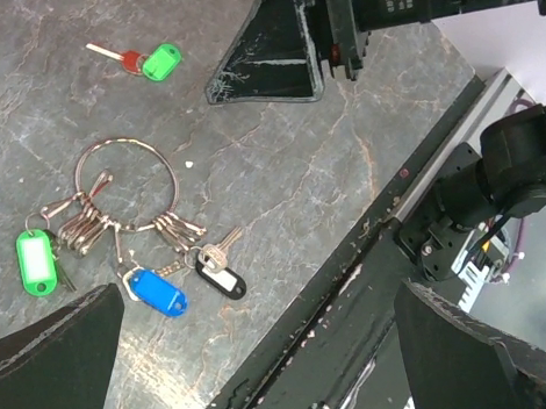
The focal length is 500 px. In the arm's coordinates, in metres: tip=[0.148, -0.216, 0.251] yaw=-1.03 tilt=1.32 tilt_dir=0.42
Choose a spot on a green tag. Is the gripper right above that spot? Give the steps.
Green tag: at (36, 258)
Where the gripper would land: (110, 385)
Offset right in the picture: about -0.063 m
Offset up in the picture: about 0.082 m
Picture right, in the arm's axes = (cos(yaw), sin(yaw)) = (cos(-1.03), sin(-1.03)) = (0.515, -0.857)
Picture up, in the arm's axes = (-sin(yaw), cos(yaw)) = (0.857, 0.515)
Move = offset right * picture right + offset up * picture up = -0.063 * (0.515, -0.857) + 0.082 * (0.857, 0.515) = (0.038, 0.096) m
Goal = tip + move = (0.148, -0.216) + (0.038, 0.096) = (0.186, -0.120) m
Length of the move = sqrt(0.038^2 + 0.096^2) = 0.103 m
Lined up (within 0.02 m)? 0.103 >= 0.02, so no
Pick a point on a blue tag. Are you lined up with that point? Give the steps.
Blue tag: at (156, 291)
Where the gripper would land: (110, 385)
Offset right in the picture: about 0.025 m
Offset up in the picture: about 0.070 m
Picture right, in the arm's axes = (cos(yaw), sin(yaw)) = (cos(-1.03), sin(-1.03)) = (0.515, -0.857)
Picture up, in the arm's axes = (-sin(yaw), cos(yaw)) = (0.857, 0.515)
Move = offset right * picture right + offset up * picture up = 0.025 * (0.515, -0.857) + 0.070 * (0.857, 0.515) = (0.073, 0.015) m
Goal = tip + move = (0.148, -0.216) + (0.073, 0.015) = (0.221, -0.201) m
Length of the move = sqrt(0.073^2 + 0.015^2) = 0.075 m
Lined up (within 0.02 m)? 0.075 >= 0.02, so no
